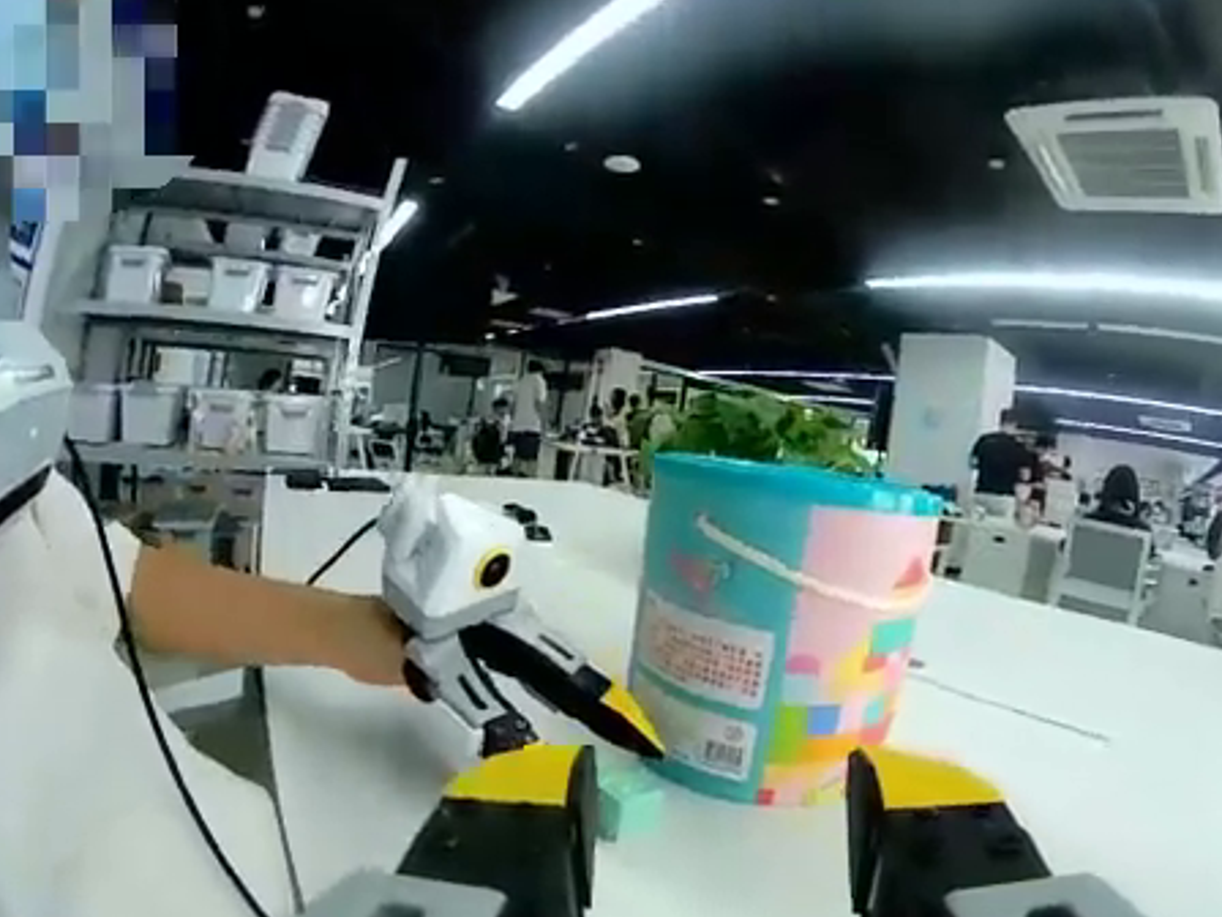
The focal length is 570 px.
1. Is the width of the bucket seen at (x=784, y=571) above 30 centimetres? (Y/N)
N
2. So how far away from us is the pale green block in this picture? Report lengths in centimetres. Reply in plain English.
Close to 27.3 centimetres.
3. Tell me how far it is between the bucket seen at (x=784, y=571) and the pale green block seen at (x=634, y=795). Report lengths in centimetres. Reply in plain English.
About 14.6 centimetres apart.
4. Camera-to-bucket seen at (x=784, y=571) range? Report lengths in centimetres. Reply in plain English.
Roughly 30.2 centimetres from the viewpoint.
